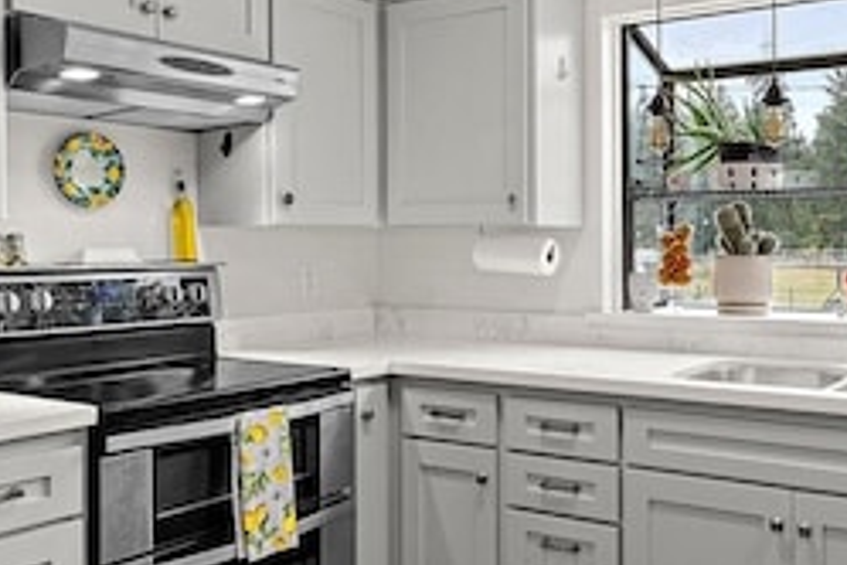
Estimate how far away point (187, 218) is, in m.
3.139
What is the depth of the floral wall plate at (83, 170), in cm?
290.1
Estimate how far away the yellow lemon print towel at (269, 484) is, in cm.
248.4
